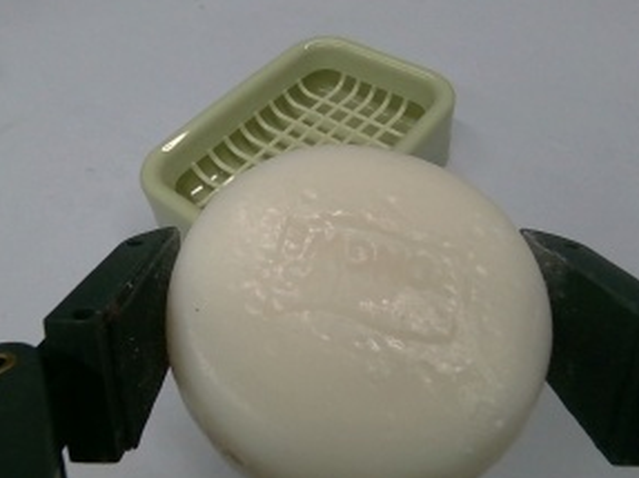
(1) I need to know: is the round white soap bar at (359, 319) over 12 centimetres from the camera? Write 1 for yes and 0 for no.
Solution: 0
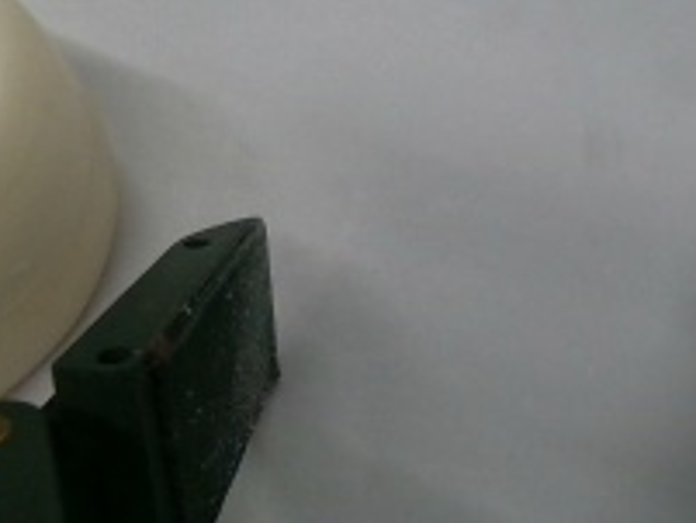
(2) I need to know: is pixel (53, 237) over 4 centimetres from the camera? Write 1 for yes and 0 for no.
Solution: 1
